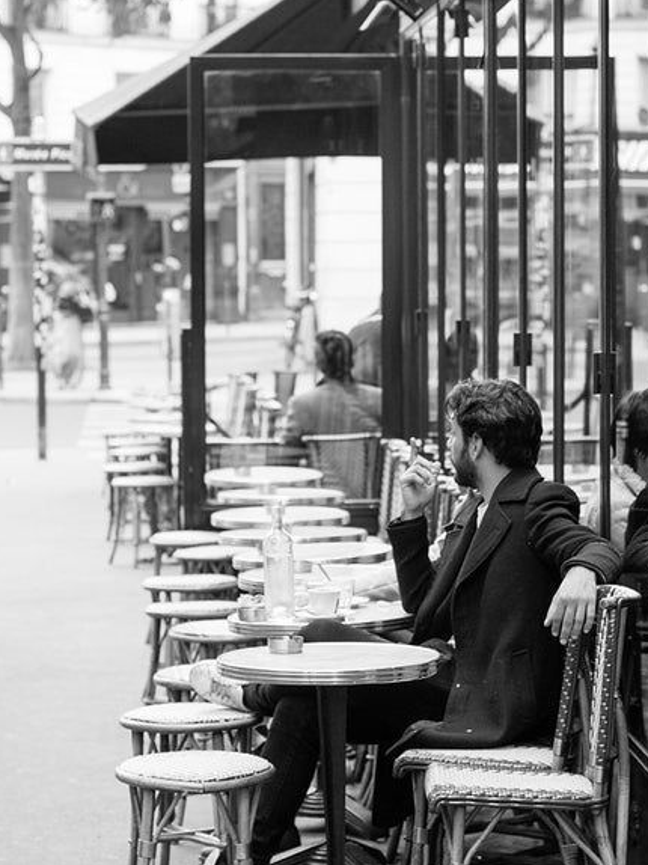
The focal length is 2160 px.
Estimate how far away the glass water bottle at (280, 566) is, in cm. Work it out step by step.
Endpoints: (277, 500), (280, 616)
True size ≈ 34.5 cm
Size in the image = √((280 - 277)² + (616 - 500)²) = 116 px
Distance = focal length × true size / size in the image = 2160 × 34.5 / 116 = 642.4 cm
